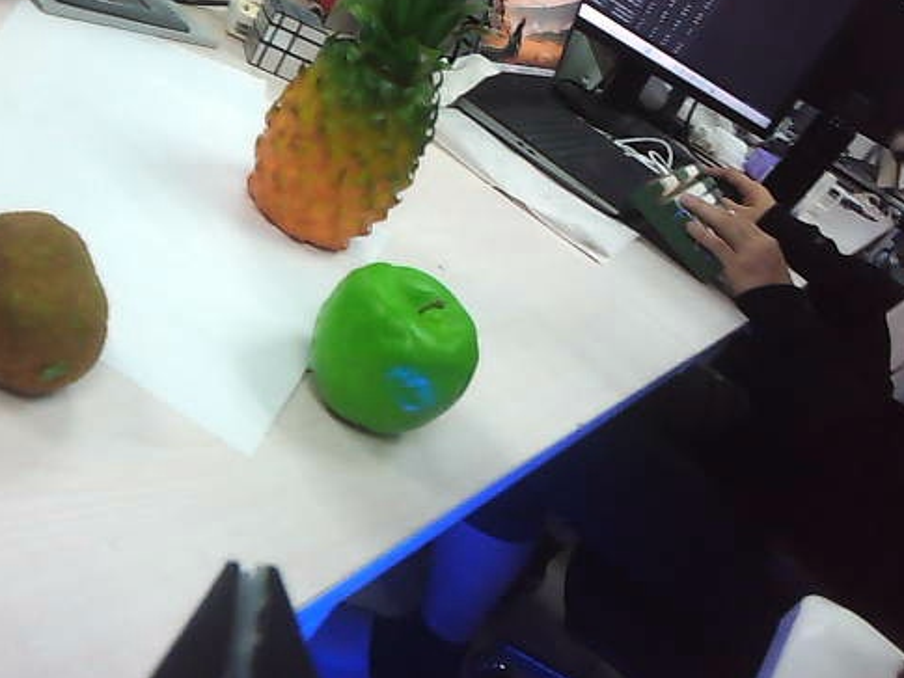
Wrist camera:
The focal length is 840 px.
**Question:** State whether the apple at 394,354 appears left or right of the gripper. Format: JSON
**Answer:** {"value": "right"}

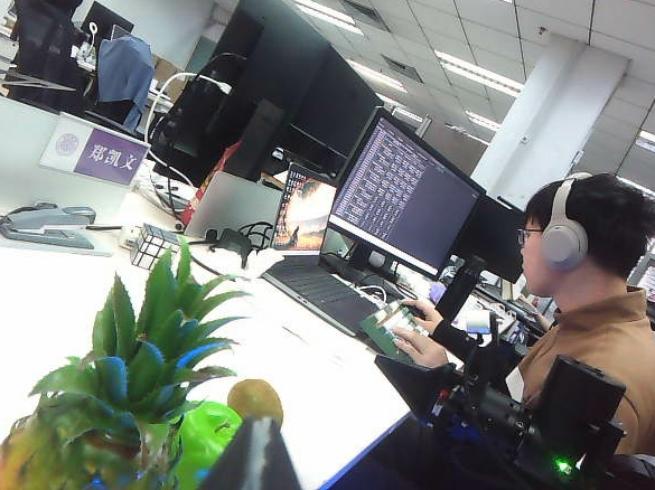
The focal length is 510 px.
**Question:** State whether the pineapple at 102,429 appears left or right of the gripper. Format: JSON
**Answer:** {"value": "left"}

